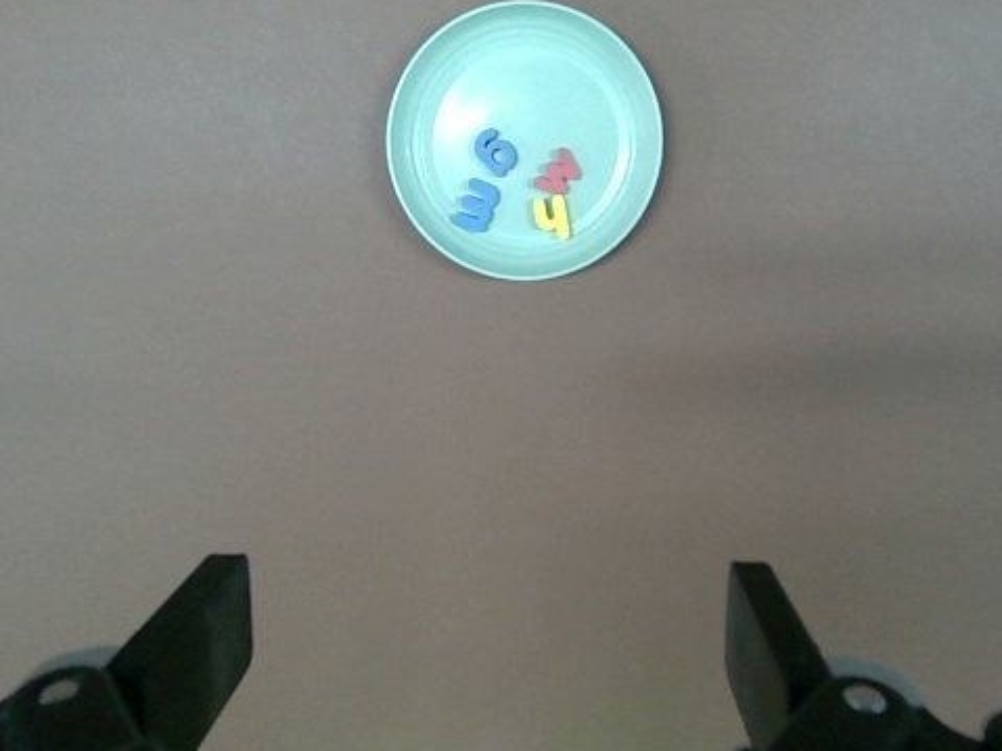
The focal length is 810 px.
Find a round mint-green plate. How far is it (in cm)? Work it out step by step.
Location: (599, 67)
Edges: (525, 1), (525, 281)
Apparent size = 281 - 1 = 280 px
Real size ~ 20.0 cm
Distance from the camera = focal length * real size / apparent size = 810 * 20.0 / 280 = 57.9 cm
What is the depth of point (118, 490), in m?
0.653
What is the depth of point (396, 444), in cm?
64.7
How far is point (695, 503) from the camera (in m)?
0.656
